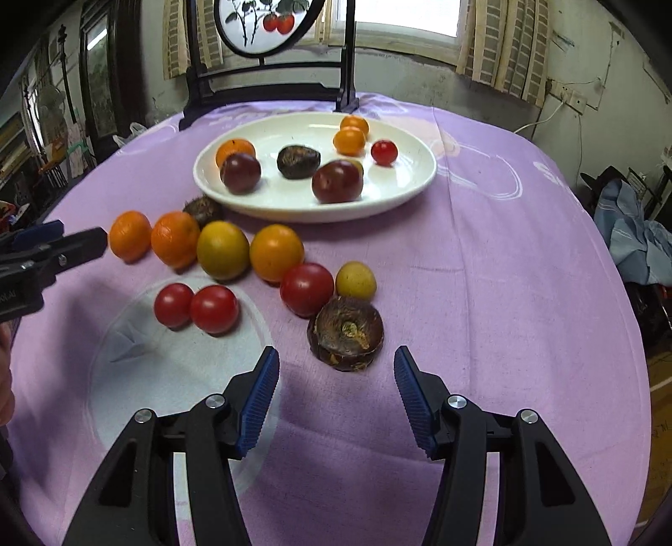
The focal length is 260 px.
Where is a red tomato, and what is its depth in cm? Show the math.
Position in the image: (306, 289)
Edges: (288, 308), (324, 268)
Size in the image = sqrt((324 - 288)**2 + (308 - 268)**2) = 54 px
Physical size ~ 3.2 cm
Depth = focal length * physical size / size in the image = 260 * 3.2 / 54 = 15.4 cm
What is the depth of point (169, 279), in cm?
17.3
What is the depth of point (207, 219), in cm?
19.3
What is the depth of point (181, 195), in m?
0.239
